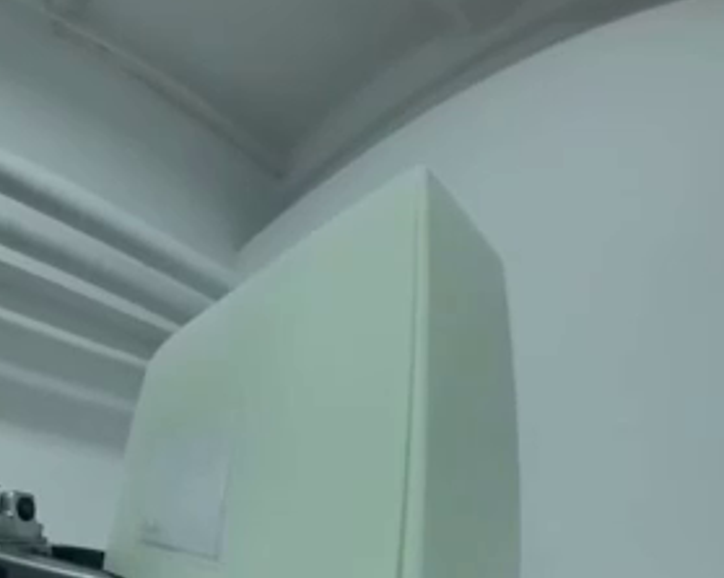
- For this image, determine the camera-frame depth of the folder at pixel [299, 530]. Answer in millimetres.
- It's about 71 millimetres away.
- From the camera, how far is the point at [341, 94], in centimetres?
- Roughly 205.3 centimetres from the viewpoint.
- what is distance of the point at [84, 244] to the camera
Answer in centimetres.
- 103.8 centimetres from the camera.
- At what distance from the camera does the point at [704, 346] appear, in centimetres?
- About 41.2 centimetres from the camera.
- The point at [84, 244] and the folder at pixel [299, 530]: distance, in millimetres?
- 1256 millimetres
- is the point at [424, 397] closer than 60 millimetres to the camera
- no
